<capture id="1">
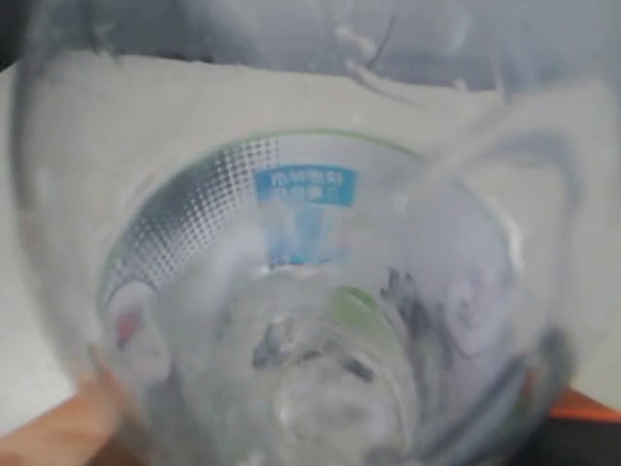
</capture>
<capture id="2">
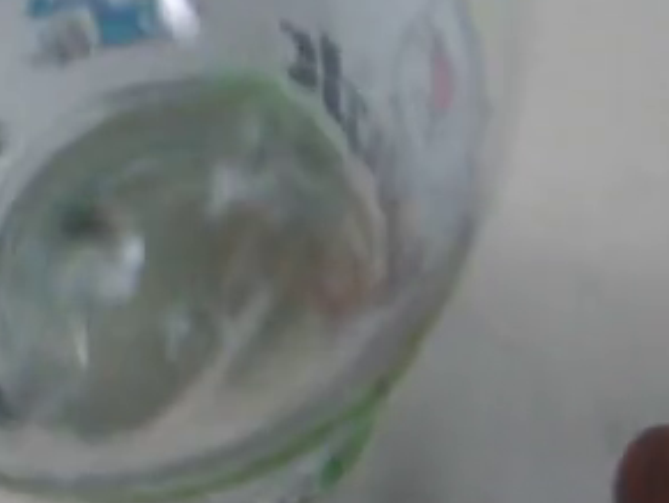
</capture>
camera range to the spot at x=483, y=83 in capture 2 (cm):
26
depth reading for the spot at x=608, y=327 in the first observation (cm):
39
